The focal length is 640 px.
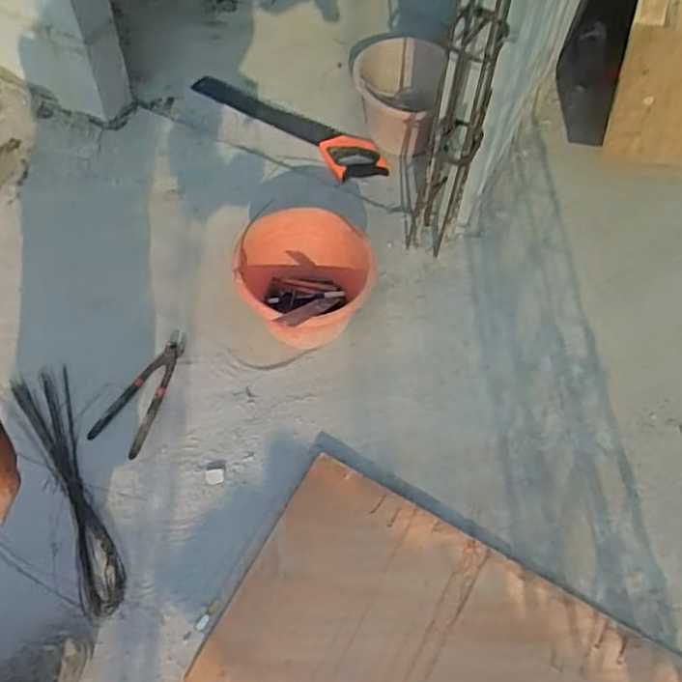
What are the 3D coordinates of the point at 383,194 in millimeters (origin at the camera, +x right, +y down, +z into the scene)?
(96, -326, 1437)

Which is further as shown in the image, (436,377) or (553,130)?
(553,130)

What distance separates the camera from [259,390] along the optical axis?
1144 millimetres

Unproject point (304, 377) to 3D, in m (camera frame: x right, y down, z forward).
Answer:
(-0.065, 0.065, 1.152)

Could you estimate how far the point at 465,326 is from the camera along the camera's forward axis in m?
1.21

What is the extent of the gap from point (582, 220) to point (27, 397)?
44.42 inches

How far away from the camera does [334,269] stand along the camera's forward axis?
121.4 centimetres

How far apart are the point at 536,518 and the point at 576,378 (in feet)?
0.90

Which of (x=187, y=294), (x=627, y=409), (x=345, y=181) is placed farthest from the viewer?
(x=345, y=181)

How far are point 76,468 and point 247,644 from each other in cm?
40.0

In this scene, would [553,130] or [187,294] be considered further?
[553,130]

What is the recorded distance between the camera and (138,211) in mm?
1413

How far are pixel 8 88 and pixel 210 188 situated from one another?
0.62 meters

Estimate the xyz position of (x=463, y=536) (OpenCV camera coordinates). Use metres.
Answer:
(0.189, 0.302, 0.995)

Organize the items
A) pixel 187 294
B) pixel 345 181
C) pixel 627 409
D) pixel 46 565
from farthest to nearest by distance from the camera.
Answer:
pixel 345 181 → pixel 187 294 → pixel 627 409 → pixel 46 565

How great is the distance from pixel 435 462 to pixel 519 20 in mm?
687

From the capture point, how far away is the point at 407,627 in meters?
0.93

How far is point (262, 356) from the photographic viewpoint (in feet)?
3.88

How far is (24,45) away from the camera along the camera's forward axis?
57.63 inches

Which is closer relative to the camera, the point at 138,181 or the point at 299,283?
the point at 299,283

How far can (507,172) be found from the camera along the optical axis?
140.1cm

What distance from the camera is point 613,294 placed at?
125.3cm

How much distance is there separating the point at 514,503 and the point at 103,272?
91.0 cm
